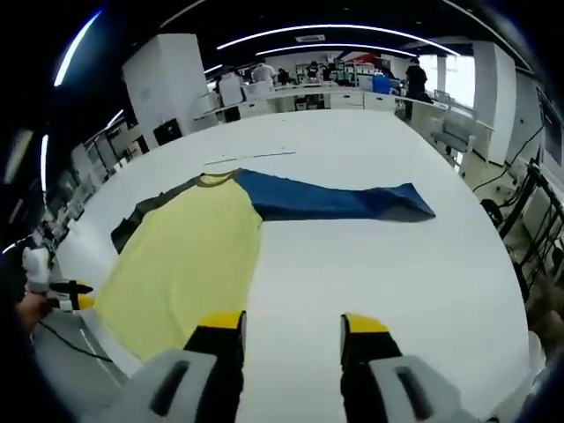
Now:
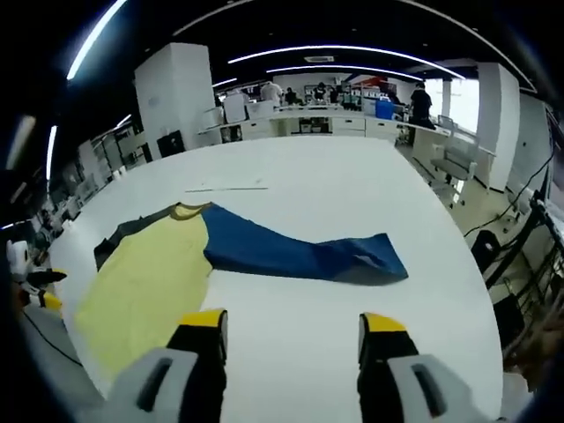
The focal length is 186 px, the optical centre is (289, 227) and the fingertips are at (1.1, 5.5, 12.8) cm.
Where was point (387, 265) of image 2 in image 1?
[418, 206]
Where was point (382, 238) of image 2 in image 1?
[409, 186]
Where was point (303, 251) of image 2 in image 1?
[347, 197]
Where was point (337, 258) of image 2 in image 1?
[377, 200]
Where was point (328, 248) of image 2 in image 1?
[367, 193]
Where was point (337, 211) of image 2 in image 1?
[364, 167]
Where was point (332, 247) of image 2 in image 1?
[370, 192]
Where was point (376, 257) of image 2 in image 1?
[409, 199]
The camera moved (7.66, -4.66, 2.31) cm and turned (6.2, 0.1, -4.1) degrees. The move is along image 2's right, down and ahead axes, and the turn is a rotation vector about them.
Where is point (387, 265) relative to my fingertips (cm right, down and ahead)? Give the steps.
Match in image 1: (418, 206)
Lens distortion: too large to triangulate
Estimated depth ≈ 22.4 cm
Right of the camera ≈ 13.3 cm
Down from the camera ≈ 5.1 cm
From the fingertips = (right, down, depth) − fingertips = (13.3, 5.1, 22.4) − (1.1, 5.5, 12.8) = (12.2, -0.4, 9.6) cm
Between the fingers? no
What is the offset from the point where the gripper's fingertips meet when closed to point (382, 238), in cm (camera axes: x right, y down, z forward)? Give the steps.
Match in image 1: (409, 186)
Lens distortion: too large to triangulate
Estimated depth ≈ 26.9 cm
Right of the camera ≈ 14.8 cm
Down from the camera ≈ 1.7 cm
From the fingertips = (right, down, depth) − fingertips = (14.8, 1.7, 26.9) − (1.1, 5.5, 12.8) = (13.7, -3.8, 14.1) cm
Between the fingers? no
